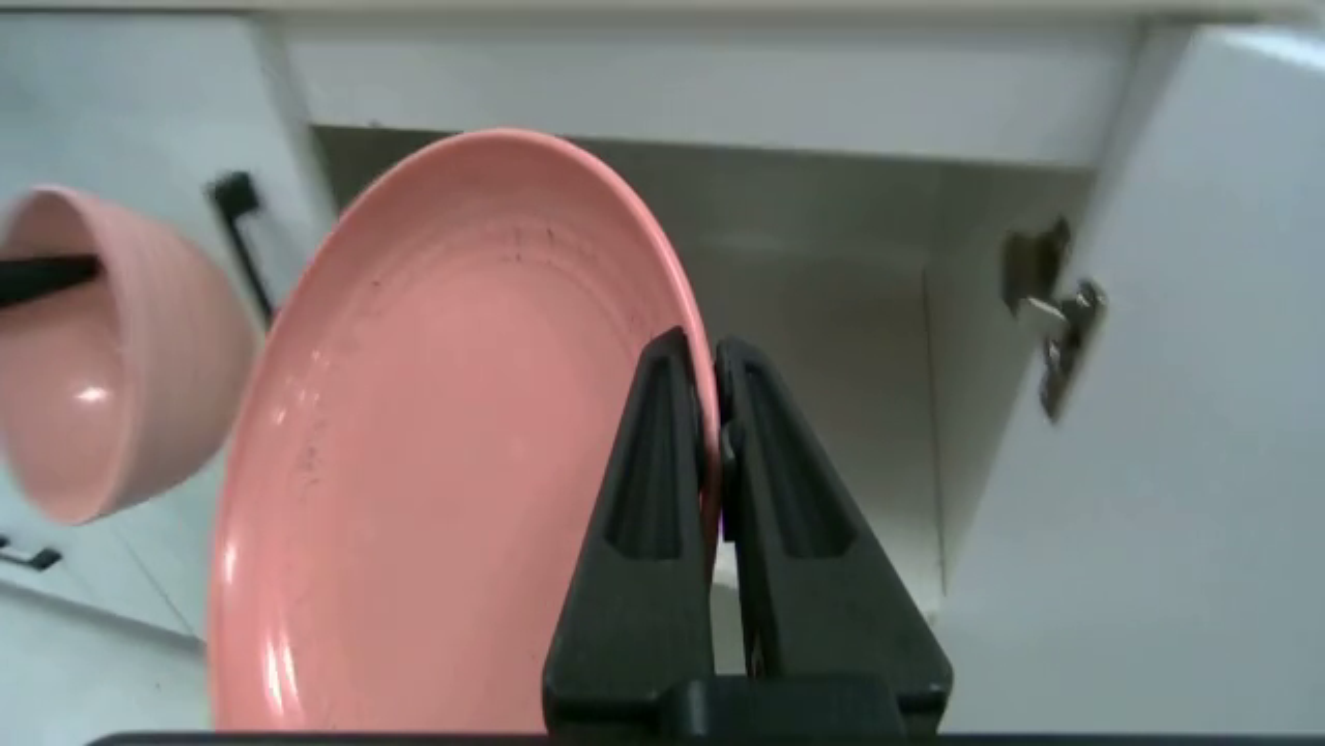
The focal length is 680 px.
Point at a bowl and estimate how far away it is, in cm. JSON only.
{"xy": [94, 353], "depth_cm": 35.6}
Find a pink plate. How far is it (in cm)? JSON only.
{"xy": [446, 425], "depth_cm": 17.7}
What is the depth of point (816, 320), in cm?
70.4
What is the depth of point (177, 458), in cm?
33.3
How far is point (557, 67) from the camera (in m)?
0.288
